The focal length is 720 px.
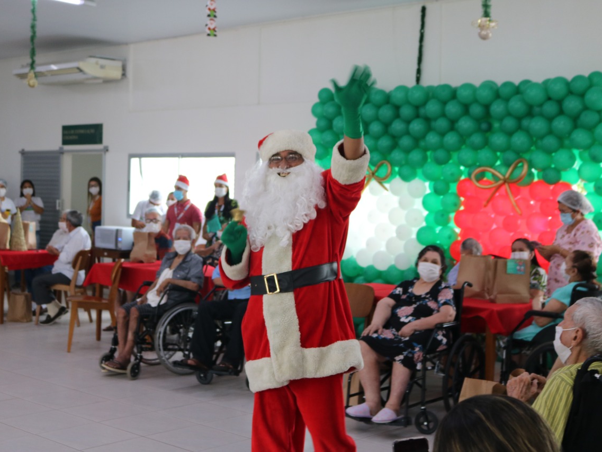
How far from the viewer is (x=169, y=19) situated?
27.9 feet

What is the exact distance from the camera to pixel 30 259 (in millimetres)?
7678

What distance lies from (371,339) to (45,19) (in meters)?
6.45

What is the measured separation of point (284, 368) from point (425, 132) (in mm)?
4440

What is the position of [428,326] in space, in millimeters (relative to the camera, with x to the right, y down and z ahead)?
(762, 600, 4354)

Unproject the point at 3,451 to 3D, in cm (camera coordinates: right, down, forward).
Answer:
(-152, 115, 368)

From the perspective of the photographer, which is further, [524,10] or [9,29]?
[9,29]

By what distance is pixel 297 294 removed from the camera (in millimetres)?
2607

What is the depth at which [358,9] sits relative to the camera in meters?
7.67

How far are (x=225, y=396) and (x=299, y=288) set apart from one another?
2.64 m

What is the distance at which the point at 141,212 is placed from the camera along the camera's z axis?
9.08m

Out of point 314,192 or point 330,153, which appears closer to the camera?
point 314,192

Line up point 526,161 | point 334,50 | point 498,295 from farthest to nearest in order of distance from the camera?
point 334,50 → point 526,161 → point 498,295

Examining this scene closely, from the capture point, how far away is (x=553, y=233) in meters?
5.94

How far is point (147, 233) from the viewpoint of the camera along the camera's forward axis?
6861 mm

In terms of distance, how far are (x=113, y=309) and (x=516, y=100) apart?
12.9 feet

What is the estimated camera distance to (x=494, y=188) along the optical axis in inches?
248

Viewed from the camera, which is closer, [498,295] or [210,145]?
[498,295]

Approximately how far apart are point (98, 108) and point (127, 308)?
5666mm

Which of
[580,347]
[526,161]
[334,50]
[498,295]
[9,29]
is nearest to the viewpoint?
[580,347]

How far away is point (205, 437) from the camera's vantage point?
403 cm

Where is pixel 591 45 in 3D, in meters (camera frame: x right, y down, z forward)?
(2.47, -1.54, 6.19)

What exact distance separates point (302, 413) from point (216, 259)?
3.44 m
